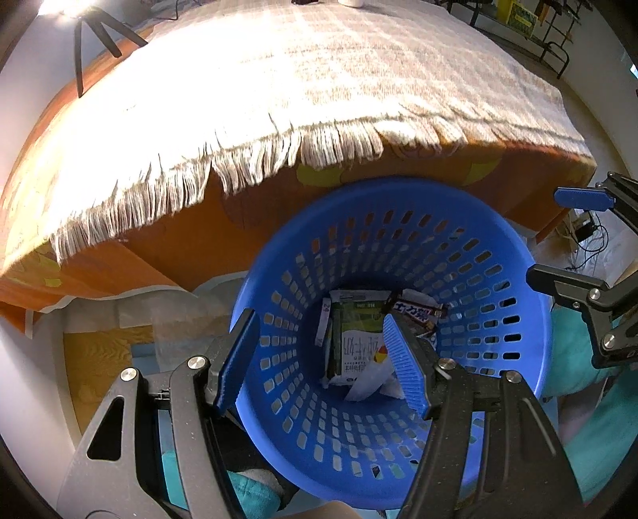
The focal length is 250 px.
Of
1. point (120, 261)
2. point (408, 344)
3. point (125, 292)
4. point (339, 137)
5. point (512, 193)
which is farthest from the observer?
point (125, 292)

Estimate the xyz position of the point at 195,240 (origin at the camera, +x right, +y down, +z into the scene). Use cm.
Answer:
(-9.1, -0.9, 16.5)

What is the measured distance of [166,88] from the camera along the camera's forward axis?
139 mm

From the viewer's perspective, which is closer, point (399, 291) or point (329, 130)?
point (329, 130)

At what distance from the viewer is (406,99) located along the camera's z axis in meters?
0.131

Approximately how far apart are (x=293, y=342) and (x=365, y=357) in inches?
3.99

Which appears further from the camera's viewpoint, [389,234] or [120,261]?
[389,234]

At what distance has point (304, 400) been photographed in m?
0.223

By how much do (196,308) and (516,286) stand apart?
17.68 inches

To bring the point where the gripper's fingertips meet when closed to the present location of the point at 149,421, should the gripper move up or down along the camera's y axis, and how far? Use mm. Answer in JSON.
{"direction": "down", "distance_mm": 19}

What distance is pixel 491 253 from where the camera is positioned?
0.587 feet

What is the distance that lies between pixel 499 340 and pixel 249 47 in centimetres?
35.7

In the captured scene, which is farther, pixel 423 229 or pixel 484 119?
pixel 423 229

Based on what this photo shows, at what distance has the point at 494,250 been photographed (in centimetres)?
17.4

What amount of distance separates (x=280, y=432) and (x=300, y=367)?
0.516 ft

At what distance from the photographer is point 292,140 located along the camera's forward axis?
0.378 ft

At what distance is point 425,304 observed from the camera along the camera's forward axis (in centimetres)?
30.5

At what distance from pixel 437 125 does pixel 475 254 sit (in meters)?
0.130

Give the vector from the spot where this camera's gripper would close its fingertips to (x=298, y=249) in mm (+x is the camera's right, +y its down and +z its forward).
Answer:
(-14, -37, 42)

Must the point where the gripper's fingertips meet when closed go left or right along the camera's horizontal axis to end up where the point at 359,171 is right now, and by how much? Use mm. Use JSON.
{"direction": "right", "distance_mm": 26}

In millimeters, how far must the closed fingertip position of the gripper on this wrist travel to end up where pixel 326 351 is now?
214

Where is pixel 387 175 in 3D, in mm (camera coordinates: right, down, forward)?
(48, -54, 161)

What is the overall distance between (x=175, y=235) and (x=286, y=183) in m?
0.088

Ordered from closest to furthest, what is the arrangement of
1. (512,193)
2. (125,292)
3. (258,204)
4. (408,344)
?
(408,344)
(258,204)
(512,193)
(125,292)

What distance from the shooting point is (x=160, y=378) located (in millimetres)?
65

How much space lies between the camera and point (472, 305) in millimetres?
229

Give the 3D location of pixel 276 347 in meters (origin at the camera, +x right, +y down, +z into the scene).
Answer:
(-0.037, 0.082, 0.202)
